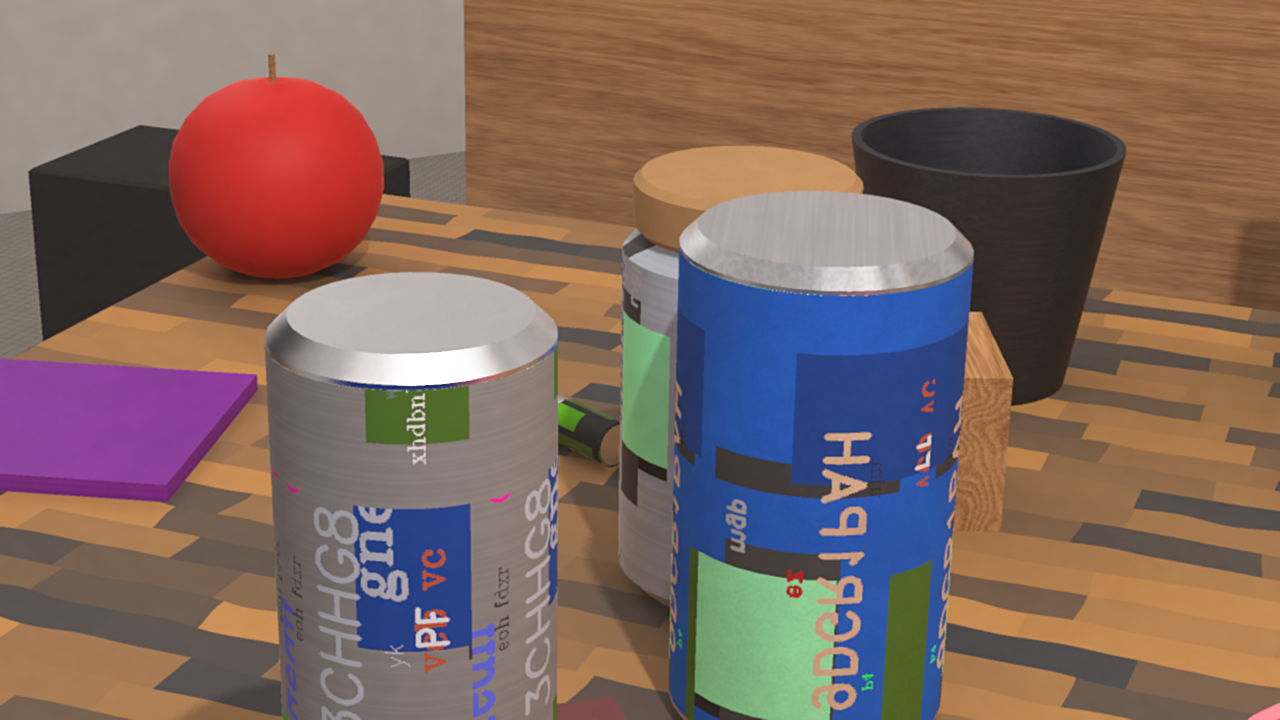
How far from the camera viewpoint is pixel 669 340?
0.54 m

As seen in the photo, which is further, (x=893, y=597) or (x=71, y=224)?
(x=71, y=224)

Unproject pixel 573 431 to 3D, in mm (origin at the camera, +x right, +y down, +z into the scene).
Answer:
(-20, 22, 665)

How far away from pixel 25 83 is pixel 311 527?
11.860 feet

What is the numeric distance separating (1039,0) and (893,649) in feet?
1.74

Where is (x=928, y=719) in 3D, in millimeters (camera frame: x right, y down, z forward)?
(68, 85, 510)

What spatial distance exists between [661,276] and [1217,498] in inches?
8.26

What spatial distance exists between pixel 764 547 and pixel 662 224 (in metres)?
0.10

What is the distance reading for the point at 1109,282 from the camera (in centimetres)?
98.8

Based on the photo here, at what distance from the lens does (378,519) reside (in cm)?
37.7

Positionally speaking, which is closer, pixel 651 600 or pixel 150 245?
pixel 651 600

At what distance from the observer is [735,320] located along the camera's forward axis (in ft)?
1.53

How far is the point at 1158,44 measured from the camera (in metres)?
0.94

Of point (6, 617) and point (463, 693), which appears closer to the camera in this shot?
point (463, 693)

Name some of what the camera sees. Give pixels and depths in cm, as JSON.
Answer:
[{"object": "cup", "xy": [1007, 216], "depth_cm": 67.9}]

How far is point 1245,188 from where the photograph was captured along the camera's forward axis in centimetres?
95.2

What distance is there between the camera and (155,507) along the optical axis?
0.63 m

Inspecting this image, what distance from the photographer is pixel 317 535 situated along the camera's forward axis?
384mm
